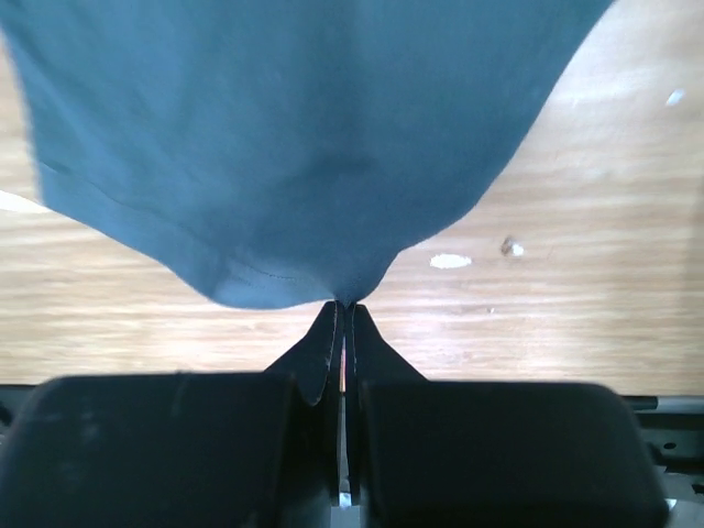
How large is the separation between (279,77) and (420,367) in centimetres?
16.9

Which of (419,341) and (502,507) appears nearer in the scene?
(502,507)

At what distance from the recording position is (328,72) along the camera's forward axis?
160 mm

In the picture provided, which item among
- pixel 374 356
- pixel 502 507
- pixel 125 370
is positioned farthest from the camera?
pixel 125 370

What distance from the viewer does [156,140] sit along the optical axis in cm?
18.7

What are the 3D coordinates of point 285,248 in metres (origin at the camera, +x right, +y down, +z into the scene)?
(-0.033, -0.008, 0.211)

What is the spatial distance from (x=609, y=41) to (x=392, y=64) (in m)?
0.075

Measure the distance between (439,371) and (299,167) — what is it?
0.140 meters

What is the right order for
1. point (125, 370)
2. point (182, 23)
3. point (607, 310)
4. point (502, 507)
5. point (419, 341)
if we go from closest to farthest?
point (502, 507)
point (182, 23)
point (607, 310)
point (419, 341)
point (125, 370)

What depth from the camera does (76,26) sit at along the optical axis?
6.47 inches

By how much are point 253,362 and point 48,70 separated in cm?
17.8

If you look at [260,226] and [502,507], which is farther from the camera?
[260,226]

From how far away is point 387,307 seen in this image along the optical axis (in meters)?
0.226

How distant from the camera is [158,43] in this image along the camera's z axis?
0.163m

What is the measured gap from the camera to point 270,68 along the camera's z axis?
0.532ft

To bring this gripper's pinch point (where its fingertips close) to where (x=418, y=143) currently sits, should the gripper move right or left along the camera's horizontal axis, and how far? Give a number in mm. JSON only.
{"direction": "right", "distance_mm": 29}

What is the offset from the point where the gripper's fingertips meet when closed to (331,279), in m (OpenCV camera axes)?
(-0.008, -0.010, 0.067)

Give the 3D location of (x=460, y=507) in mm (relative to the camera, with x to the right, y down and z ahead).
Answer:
(7, 17, 29)

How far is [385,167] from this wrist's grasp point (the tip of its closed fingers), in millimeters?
67

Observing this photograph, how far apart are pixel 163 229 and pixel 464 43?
6.33 inches

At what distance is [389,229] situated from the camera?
196 millimetres

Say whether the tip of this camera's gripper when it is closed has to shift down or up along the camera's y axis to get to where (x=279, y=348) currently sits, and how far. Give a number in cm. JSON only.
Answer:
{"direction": "down", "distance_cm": 3.2}

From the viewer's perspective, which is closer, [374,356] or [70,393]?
[70,393]

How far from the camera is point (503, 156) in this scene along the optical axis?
0.565 ft

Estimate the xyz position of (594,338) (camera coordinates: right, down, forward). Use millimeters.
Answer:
(123, 38, 219)

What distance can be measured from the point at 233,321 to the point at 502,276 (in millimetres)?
149

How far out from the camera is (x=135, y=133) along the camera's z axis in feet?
0.610
